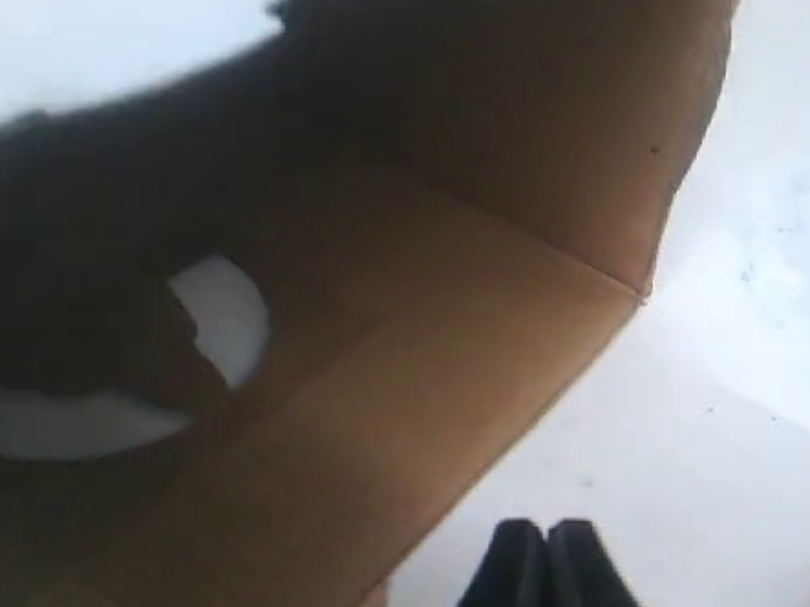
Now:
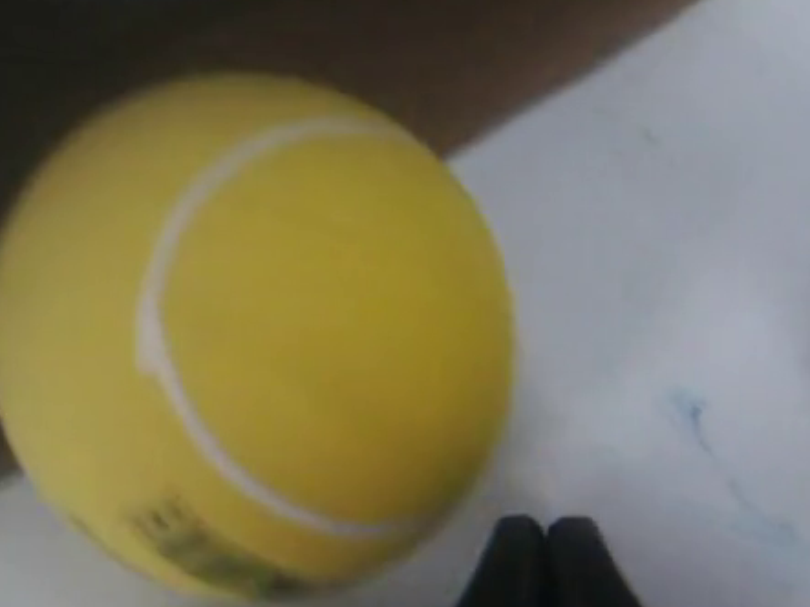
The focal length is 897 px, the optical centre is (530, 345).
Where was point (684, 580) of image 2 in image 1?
out of view
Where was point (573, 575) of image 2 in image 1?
on the gripper
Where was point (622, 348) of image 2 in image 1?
out of view
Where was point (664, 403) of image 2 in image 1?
out of view
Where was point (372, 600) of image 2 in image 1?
out of view
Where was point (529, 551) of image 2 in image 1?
on the gripper
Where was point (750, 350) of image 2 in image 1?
out of view
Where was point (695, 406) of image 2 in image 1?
out of view
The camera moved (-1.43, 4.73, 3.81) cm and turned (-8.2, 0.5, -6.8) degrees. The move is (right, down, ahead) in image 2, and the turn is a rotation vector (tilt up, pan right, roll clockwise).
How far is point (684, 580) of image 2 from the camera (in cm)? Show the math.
Same point in image 1: out of view, so can't triangulate
Depth ≈ 13.8 cm
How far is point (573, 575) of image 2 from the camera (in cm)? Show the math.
Same point in image 1: it moves with the camera, so can't triangulate
Depth ≈ 9.8 cm
